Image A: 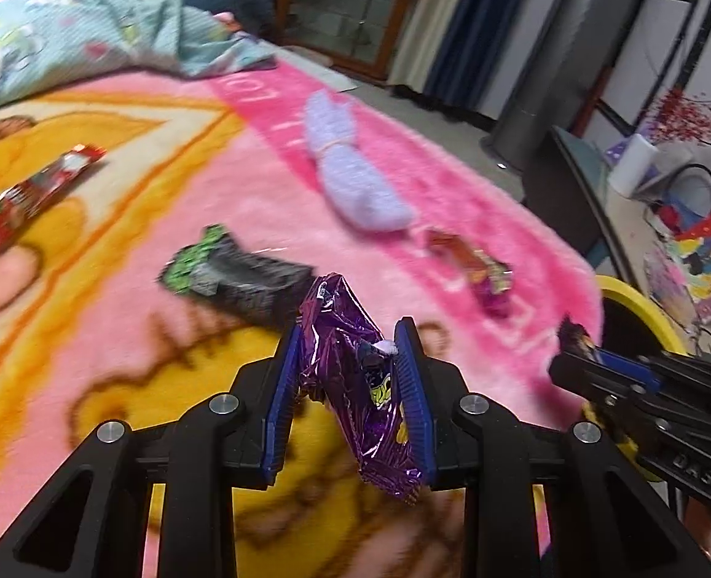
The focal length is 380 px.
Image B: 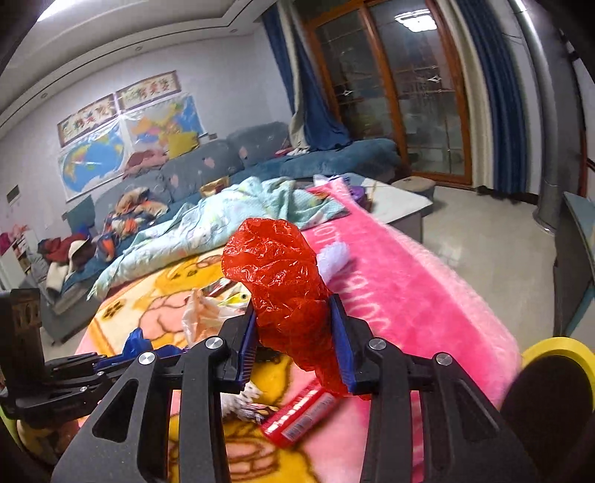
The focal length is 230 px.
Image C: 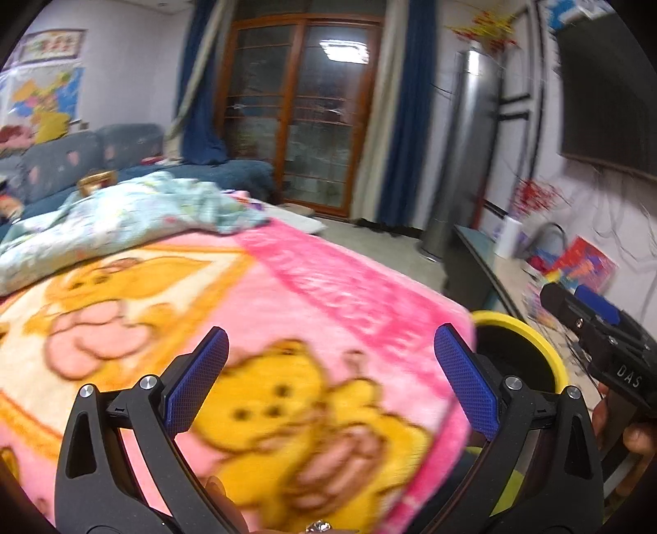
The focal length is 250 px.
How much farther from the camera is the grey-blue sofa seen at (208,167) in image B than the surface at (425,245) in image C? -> 43.5 centimetres
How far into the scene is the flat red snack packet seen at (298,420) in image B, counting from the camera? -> ~15.6 centimetres
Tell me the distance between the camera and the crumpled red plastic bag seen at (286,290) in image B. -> ~10.0 centimetres
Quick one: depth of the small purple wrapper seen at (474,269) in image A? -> ~25.5 centimetres
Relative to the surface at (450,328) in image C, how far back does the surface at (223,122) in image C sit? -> ~229.7 centimetres
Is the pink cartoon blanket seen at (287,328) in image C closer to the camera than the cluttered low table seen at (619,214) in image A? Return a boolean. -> true
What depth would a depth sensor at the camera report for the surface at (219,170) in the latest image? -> ~173.3 centimetres
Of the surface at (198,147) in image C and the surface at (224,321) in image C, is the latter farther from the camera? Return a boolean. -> false
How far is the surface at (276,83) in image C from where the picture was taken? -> ~214.7 centimetres
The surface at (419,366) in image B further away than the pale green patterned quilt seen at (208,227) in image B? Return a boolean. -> false
